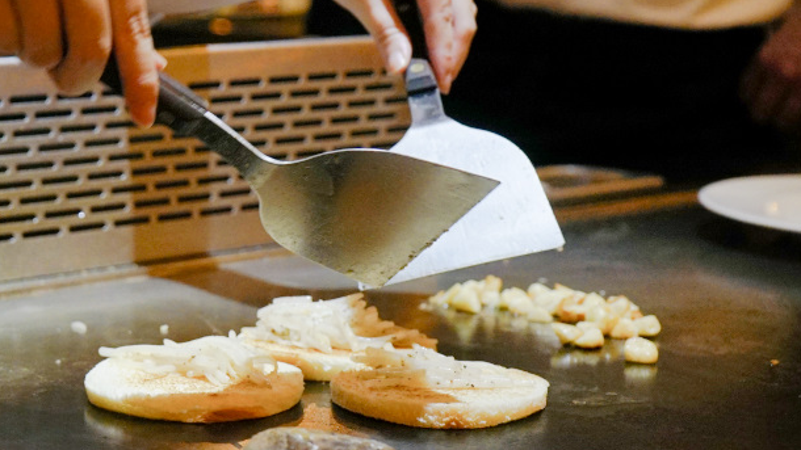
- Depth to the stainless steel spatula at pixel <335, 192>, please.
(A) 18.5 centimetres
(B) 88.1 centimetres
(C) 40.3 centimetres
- B
